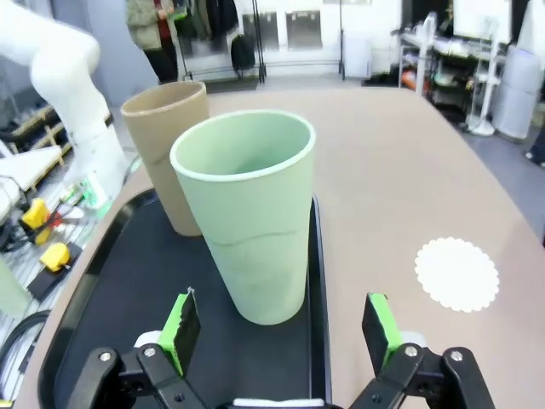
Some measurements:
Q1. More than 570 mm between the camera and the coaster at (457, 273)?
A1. no

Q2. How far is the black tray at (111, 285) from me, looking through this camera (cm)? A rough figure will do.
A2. 30 cm

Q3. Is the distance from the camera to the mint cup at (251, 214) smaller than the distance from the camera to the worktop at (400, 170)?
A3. yes

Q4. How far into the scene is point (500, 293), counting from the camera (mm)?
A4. 246 mm

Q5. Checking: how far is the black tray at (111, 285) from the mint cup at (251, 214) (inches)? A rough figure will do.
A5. 9 in

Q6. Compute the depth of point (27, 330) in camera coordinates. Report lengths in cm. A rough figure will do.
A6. 41 cm

